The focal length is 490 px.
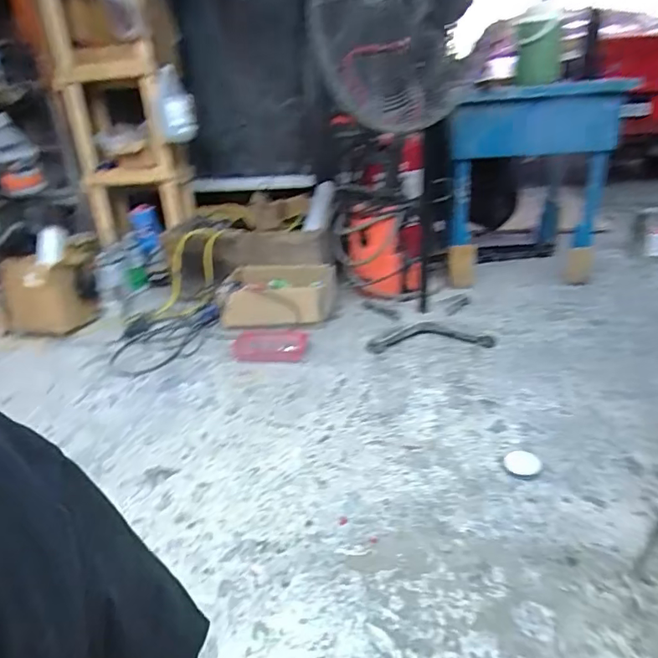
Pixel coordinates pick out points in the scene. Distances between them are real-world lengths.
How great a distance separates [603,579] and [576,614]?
88 millimetres

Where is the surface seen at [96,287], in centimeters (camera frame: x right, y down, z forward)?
(-84.7, -15.1, 180.3)

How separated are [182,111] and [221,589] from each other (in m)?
1.649

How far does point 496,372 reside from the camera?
1.401 metres

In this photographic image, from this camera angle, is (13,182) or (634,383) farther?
(13,182)

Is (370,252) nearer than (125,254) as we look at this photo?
Yes

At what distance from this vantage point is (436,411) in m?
1.252

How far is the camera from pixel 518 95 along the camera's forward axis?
1.537m

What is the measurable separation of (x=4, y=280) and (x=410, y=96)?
1.444m

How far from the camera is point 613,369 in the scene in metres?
1.346

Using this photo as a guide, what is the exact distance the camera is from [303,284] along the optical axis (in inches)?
72.46

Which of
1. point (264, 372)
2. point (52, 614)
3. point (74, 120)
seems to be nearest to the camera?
point (52, 614)

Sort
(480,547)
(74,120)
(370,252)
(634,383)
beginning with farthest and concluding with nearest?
1. (74,120)
2. (370,252)
3. (634,383)
4. (480,547)

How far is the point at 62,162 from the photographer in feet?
6.928

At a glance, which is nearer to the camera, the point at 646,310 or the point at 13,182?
the point at 646,310

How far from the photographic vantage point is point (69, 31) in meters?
1.791

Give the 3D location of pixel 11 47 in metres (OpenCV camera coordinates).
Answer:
(-1.186, -1.052, 1.847)

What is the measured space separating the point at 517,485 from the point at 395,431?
11.90 inches

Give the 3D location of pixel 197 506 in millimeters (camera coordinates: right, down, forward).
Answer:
(-271, 367, 1022)

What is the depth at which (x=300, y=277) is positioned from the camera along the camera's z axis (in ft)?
6.033

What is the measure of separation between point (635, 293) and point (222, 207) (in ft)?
5.320

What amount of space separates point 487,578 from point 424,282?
4.043ft

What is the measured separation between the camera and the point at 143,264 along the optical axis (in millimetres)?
2172
